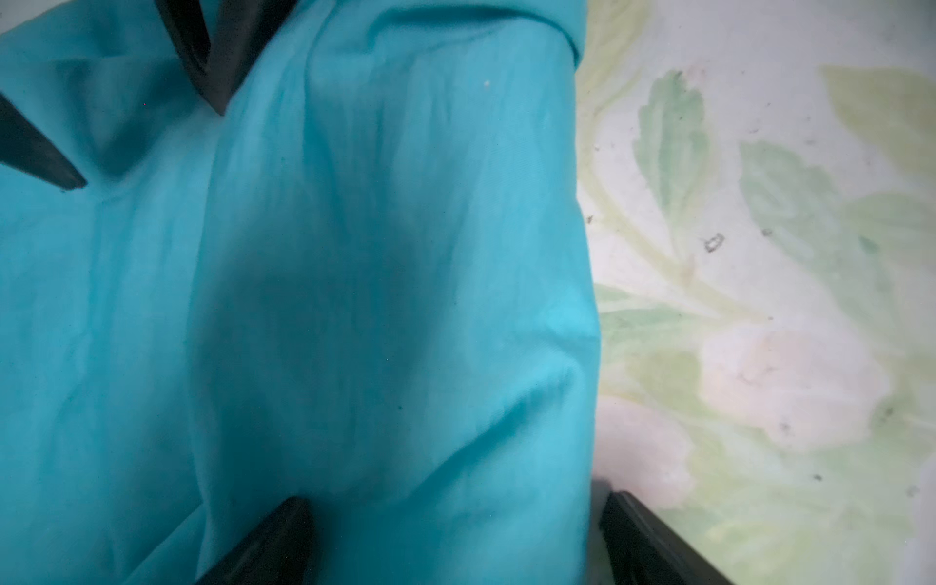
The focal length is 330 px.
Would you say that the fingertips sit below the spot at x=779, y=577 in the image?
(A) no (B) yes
A

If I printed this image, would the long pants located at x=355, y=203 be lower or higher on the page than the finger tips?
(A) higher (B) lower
A

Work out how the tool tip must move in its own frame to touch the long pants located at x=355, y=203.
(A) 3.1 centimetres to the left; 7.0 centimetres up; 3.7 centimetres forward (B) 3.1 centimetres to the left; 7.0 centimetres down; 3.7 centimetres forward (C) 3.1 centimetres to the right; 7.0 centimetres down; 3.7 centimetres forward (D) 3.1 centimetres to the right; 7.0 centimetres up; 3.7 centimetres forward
A

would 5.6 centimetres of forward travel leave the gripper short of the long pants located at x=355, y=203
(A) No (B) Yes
A

